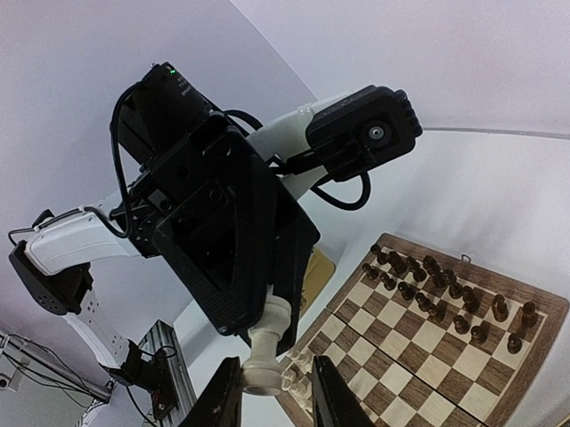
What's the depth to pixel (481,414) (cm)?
19.7cm
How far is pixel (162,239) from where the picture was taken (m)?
0.142m
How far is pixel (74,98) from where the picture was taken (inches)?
22.0in
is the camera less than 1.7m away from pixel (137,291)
Yes
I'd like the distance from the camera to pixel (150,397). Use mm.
559mm
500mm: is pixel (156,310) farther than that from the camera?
Yes
